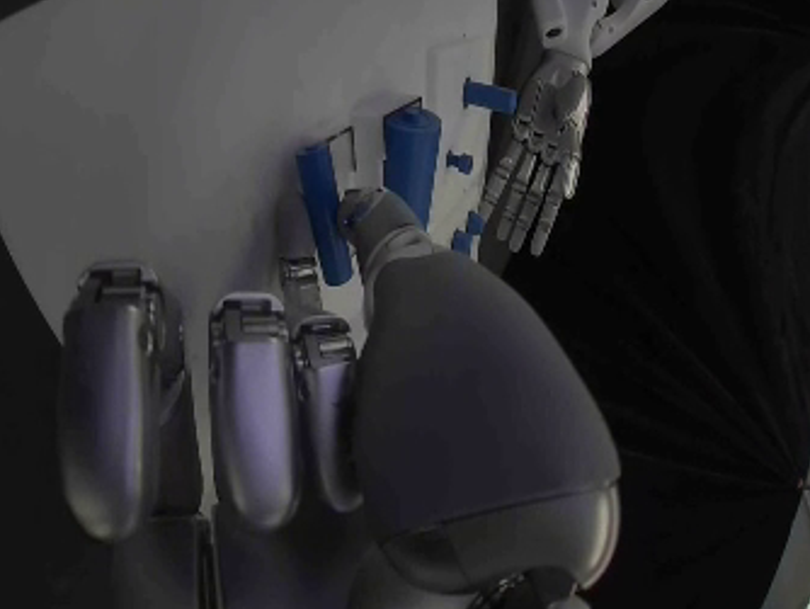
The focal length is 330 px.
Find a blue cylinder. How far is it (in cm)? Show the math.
Pixel: (411, 137)
Opposite edges: (384, 167), (435, 167)
Span in pixels = 435 - 384 = 51 px
True span ≈ 2.7 cm
Depth = focal length · true span / span in pixels = 330 · 2.7 / 51 = 17.5 cm
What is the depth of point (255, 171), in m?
0.129
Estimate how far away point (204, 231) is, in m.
0.116
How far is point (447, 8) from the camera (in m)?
0.228
